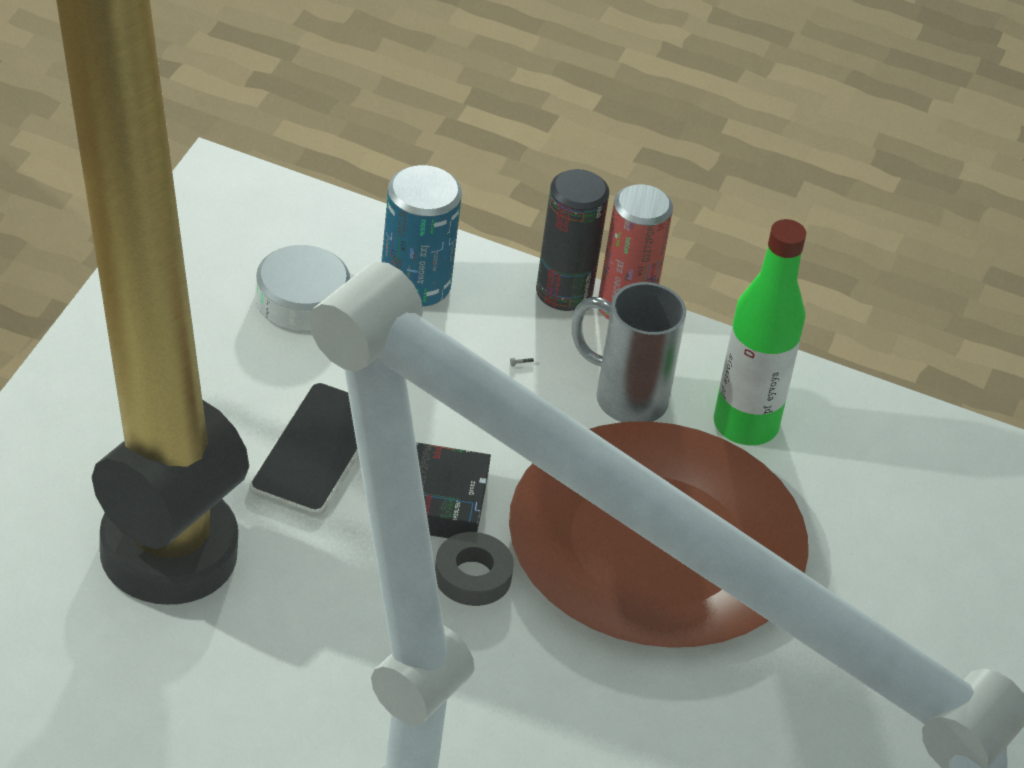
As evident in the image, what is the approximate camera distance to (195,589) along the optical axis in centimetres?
247.2

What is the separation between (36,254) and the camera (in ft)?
13.295

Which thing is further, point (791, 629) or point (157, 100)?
point (157, 100)

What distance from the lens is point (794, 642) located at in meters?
2.519

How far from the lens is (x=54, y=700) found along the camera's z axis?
94.53 inches

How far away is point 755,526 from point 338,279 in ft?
1.455

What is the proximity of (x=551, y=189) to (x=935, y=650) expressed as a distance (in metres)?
0.535

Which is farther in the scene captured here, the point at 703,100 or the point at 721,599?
the point at 703,100

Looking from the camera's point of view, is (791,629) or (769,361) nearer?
(791,629)

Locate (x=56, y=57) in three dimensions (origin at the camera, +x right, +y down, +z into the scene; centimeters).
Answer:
(-65.6, -47.0, 434.2)

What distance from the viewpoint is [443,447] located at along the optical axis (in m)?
2.601

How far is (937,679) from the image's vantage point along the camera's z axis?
6.749 feet

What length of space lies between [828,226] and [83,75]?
7.270ft

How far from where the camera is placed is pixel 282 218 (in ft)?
9.260

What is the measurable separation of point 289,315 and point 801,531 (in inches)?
19.64

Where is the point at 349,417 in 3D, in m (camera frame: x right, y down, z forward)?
(-0.142, 0.029, 2.639)

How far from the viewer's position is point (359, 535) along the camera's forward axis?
100.60 inches

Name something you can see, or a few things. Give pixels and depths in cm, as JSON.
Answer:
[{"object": "phone", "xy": [310, 453], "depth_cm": 260.5}, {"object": "box", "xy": [452, 488], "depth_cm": 256.8}]
